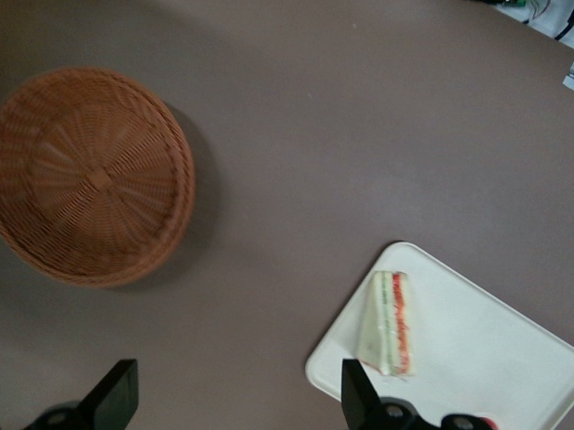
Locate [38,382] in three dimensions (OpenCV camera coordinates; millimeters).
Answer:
(-397, 269, 563)

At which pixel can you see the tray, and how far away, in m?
[487, 353], 0.535 m

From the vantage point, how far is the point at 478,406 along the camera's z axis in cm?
54.3

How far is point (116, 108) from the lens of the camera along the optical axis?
0.498 m

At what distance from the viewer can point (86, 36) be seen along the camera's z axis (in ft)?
1.666

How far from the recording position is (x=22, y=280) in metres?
0.546

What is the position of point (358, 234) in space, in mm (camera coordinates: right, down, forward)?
(106, 29, 525)

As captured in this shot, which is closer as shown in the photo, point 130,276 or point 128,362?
point 128,362

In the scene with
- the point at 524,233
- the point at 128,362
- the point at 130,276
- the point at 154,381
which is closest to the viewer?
the point at 128,362

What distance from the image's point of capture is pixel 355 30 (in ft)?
1.633

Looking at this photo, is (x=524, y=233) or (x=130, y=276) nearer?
(x=130, y=276)

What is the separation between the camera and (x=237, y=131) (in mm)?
514

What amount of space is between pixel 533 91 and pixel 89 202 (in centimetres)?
65.3

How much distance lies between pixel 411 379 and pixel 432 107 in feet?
1.342

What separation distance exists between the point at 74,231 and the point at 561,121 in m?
0.719

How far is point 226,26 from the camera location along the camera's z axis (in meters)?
0.502

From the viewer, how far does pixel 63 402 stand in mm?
565

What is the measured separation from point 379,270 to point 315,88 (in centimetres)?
28.1
